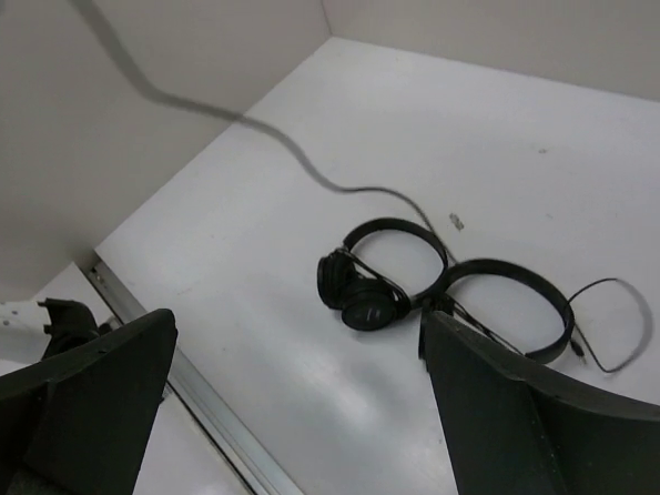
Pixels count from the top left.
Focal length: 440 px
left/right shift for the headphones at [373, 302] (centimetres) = right: 7.2
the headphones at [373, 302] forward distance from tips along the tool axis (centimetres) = 21.0
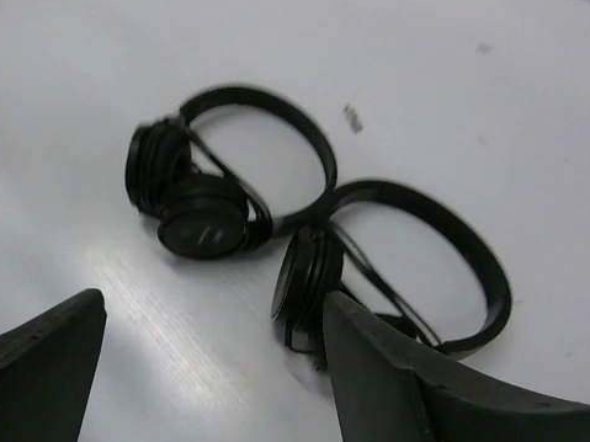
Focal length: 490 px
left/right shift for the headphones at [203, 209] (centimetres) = left: 1.3
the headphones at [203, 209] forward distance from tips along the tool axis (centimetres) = 14.4
